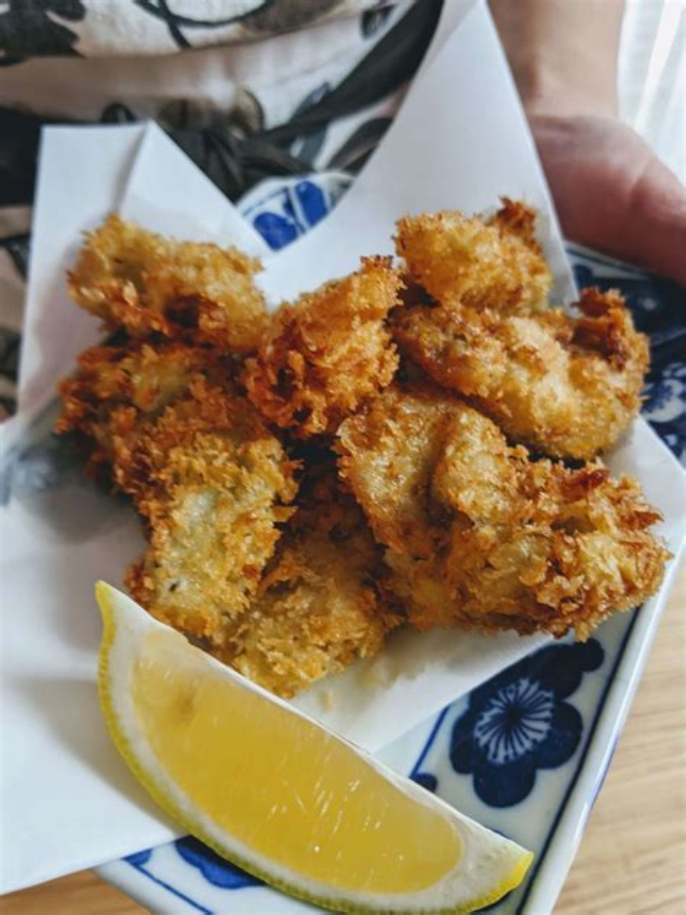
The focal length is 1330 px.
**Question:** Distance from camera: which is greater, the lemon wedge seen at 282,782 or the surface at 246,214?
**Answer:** surface at 246,214

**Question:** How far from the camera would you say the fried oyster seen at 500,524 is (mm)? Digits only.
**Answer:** 223

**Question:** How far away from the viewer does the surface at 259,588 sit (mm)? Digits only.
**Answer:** 236

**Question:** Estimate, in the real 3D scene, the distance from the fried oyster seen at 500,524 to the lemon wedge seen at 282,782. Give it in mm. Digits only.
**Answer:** 55

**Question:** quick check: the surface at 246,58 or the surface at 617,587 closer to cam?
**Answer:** surface at 617,587

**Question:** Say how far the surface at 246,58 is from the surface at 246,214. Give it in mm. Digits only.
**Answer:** 36

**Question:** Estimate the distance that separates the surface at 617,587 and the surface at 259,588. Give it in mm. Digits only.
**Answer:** 62

